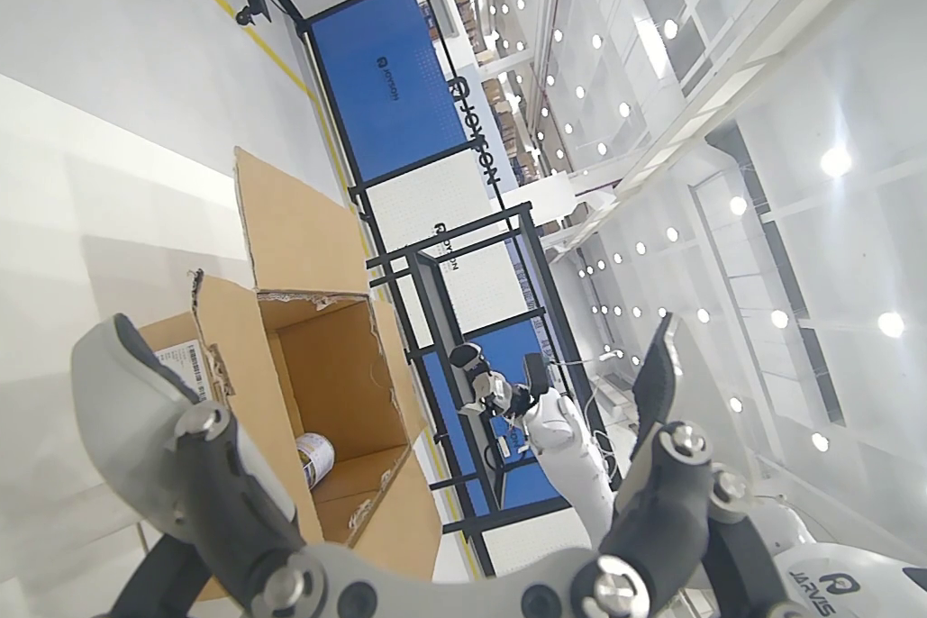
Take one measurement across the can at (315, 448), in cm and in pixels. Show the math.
Real size ≈ 5.8 cm
Edges: (311, 432), (323, 477)
Apparent size = √((323 - 311)² + (477 - 432)²) = 47 px
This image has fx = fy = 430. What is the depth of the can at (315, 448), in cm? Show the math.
Depth = focal length · real size / apparent size = 430 · 5.8 / 47 = 53.1 cm
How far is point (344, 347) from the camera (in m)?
0.64
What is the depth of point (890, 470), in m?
3.91
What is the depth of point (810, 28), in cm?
358.0
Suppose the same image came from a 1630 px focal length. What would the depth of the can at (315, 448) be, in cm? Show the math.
Depth = focal length · real size / apparent size = 1630 · 5.8 / 47 = 201.1 cm
